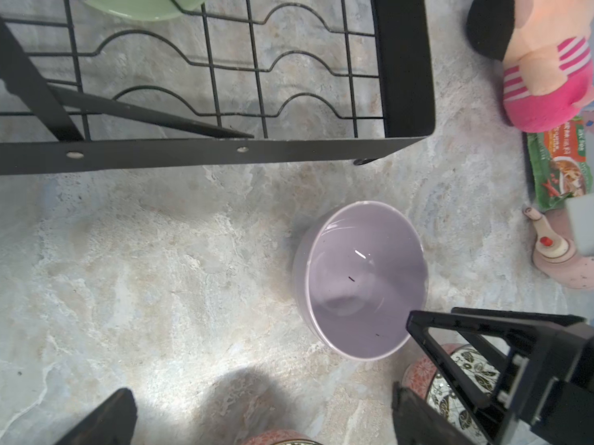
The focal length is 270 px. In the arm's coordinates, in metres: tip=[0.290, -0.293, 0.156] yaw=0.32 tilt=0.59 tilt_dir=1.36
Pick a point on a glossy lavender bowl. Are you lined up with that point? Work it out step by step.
Glossy lavender bowl: pixel (358, 263)
Spot straight below the gripper: (212, 315)
Error right in the picture ≈ 0.137 m
Error up in the picture ≈ 0.039 m
Picture right, in the arm's axes = (cos(yaw), sin(yaw)) = (cos(0.32), sin(0.32)) = (0.949, 0.315)
Picture up, in the arm's axes = (-sin(yaw), cos(yaw)) = (-0.315, 0.949)
Move = error right · picture right + error up · picture up = 0.137 · (0.949, 0.315) + 0.039 · (-0.315, 0.949) = (0.118, 0.080) m
Target = tip + move = (0.290, -0.293) + (0.118, 0.080) = (0.408, -0.213) m
Distance to move = √(0.118² + 0.080²) = 0.143 m
Lined up (within 0.02 m)? 0.143 ≥ 0.02, so no
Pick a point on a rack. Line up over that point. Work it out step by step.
Rack: pixel (47, 94)
Spot straight below the gripper: (212, 315)
Error right in the picture ≈ -0.078 m
Error up in the picture ≈ 0.107 m
Picture right, in the arm's axes = (cos(yaw), sin(yaw)) = (cos(0.32), sin(0.32)) = (0.949, 0.315)
Picture up, in the arm's axes = (-sin(yaw), cos(yaw)) = (-0.315, 0.949)
Move = error right · picture right + error up · picture up = -0.078 · (0.949, 0.315) + 0.107 · (-0.315, 0.949) = (-0.108, 0.077) m
Target = tip + move = (0.290, -0.293) + (-0.108, 0.077) = (0.182, -0.216) m
Distance to move = √((-0.108)² + 0.077²) = 0.133 m
Lined up already (within 0.02 m)? 0.133 ≥ 0.02, so no
